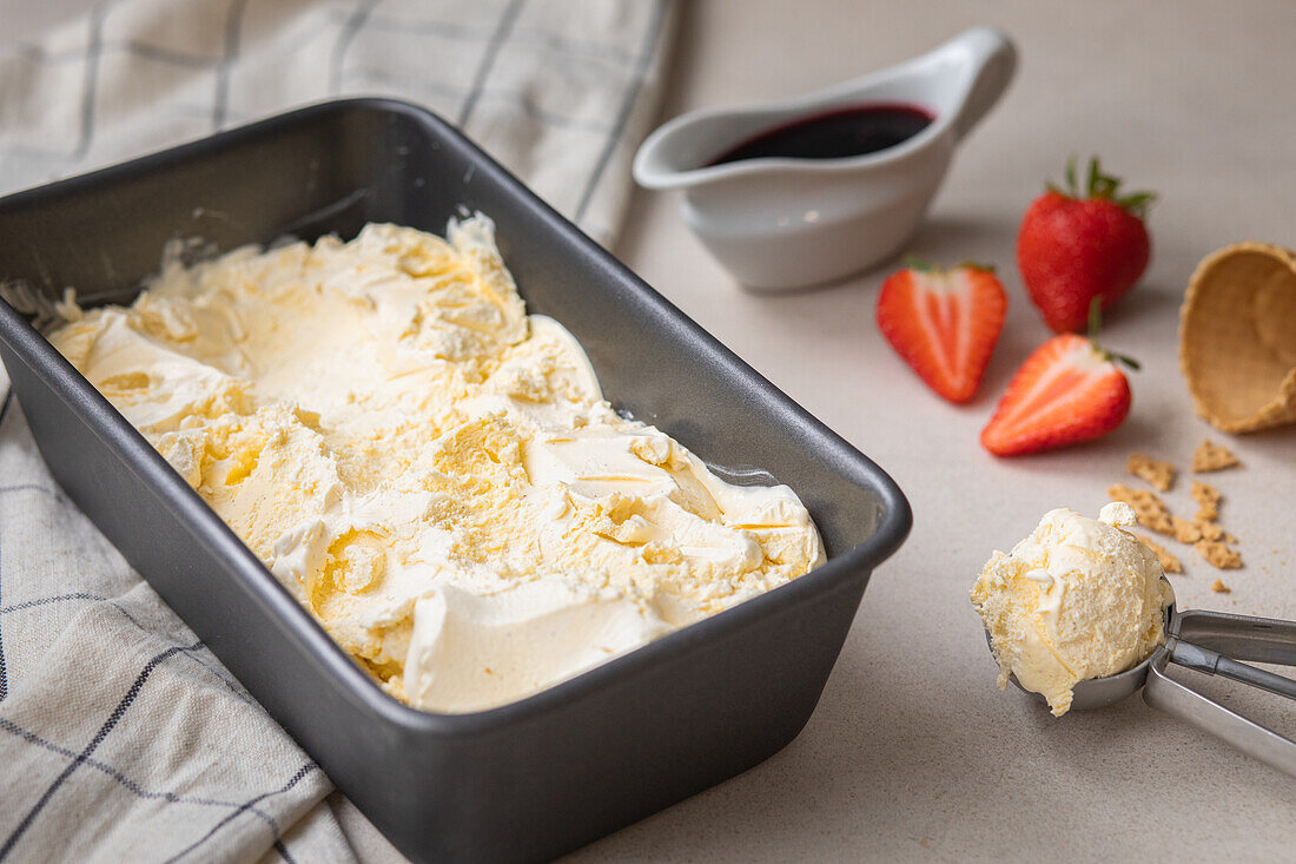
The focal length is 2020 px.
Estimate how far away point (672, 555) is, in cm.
49.9
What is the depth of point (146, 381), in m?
0.57
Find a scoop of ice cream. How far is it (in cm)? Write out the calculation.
Position in the image: (1073, 604)
Opposite edges: (1000, 666), (1141, 543)
Size in the image = √((1141 − 1000)² + (666 − 543)²) = 187 px
Physical size ≈ 4.6 cm
Distance from the camera = focal length × physical size ÷ size in the image = 2020 × 4.6 ÷ 187 = 49.7 cm
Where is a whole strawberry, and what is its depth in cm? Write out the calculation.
Position in the image: (1083, 246)
Opposite edges: (1047, 323), (1115, 178)
Size in the image = √((1115 − 1047)² + (323 − 178)²) = 160 px
Physical size ≈ 5.0 cm
Distance from the camera = focal length × physical size ÷ size in the image = 2020 × 5.0 ÷ 160 = 63.1 cm
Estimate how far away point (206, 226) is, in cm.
61.7
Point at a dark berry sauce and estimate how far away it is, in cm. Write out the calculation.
Position in the image: (834, 133)
Opposite edges: (708, 163), (933, 118)
Size in the image = √((933 − 708)² + (163 − 118)²) = 229 px
Physical size ≈ 7.6 cm
Distance from the camera = focal length × physical size ÷ size in the image = 2020 × 7.6 ÷ 229 = 67.0 cm
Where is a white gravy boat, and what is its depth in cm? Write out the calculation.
Position in the image: (828, 191)
Opposite edges: (691, 228), (1015, 66)
Size in the image = √((1015 − 691)² + (228 − 66)²) = 362 px
Physical size ≈ 11.7 cm
Distance from the camera = focal length × physical size ÷ size in the image = 2020 × 11.7 ÷ 362 = 65.3 cm
